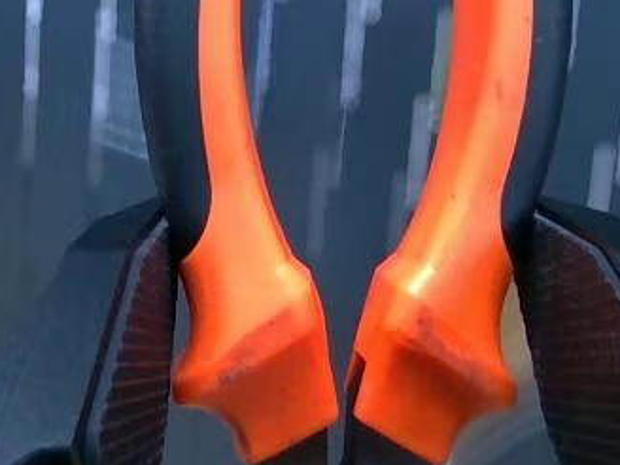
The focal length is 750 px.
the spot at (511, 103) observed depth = 0.086 meters.
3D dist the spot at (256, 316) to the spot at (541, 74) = 0.043 meters.
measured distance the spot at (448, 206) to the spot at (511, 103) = 0.014 meters.
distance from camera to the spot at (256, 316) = 0.086 meters.
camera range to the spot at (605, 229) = 0.085 meters.
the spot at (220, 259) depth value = 0.086 meters.
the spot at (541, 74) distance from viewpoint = 0.086 meters.
